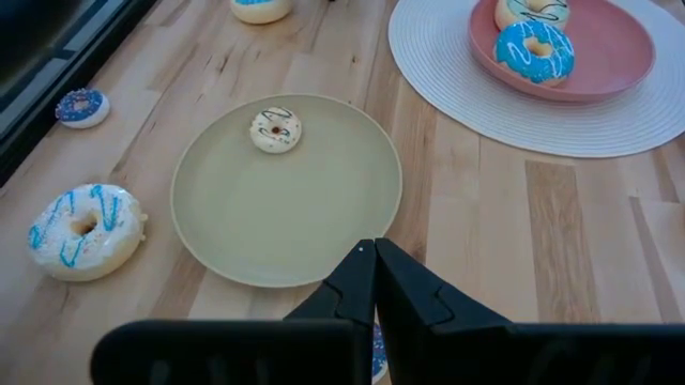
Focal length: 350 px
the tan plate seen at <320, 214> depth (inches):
11.8
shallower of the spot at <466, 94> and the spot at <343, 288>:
spot at <343, 288>
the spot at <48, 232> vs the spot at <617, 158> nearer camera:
spot at <48, 232>
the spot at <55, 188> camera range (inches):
12.7
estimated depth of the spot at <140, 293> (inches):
10.7
